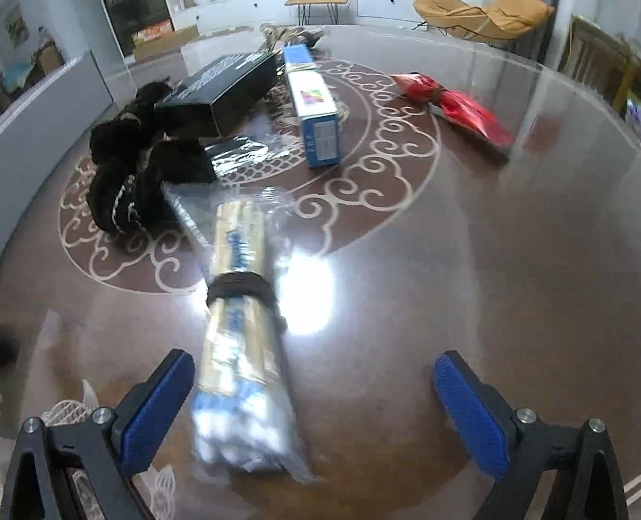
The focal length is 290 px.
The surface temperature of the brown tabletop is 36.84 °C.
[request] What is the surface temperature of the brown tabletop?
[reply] The tabletop's surface temperature is 36.84 °C.
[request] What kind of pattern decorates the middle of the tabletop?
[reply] It has a circular design with pale, curling scrollwork.
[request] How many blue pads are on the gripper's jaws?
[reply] There are two blue pads, one on each jaw.
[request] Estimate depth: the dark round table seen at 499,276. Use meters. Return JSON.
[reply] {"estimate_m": 0.125}
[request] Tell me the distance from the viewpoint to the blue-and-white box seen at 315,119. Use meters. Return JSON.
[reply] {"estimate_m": 0.141}
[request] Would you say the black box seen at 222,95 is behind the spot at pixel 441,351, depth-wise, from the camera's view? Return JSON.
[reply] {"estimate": true}
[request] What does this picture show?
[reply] A gripper with its jaws open faces a clear plastic-wrapped bundle on a shiny brown table, with boxes, a dark fuzzy bundle and a red shiny wrapper farther back.
